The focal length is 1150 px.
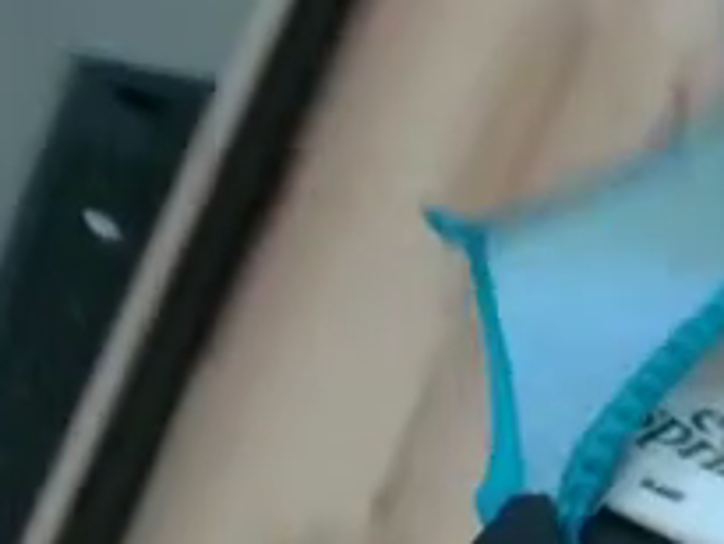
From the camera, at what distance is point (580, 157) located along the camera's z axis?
1.361 ft

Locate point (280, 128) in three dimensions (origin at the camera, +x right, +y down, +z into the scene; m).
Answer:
(-0.031, -0.057, 0.468)

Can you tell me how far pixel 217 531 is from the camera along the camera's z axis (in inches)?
17.26

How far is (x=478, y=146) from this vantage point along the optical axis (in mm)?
436

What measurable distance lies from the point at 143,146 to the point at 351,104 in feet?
1.390

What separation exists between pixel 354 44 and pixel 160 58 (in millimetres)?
1241

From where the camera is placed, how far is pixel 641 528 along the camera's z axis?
3.69 inches

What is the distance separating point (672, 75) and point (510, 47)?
6.6 cm

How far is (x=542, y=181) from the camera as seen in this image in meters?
0.419

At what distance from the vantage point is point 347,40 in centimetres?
47.7

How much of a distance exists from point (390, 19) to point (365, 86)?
0.030 m

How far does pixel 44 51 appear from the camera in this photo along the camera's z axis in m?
1.779

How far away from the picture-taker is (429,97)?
1.482 ft

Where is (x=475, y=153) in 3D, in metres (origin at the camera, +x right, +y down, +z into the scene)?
(0.044, -0.044, 0.435)

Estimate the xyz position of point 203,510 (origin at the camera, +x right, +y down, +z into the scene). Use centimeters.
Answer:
(-6.1, 9.2, 44.4)

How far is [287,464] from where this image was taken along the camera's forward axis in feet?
1.419
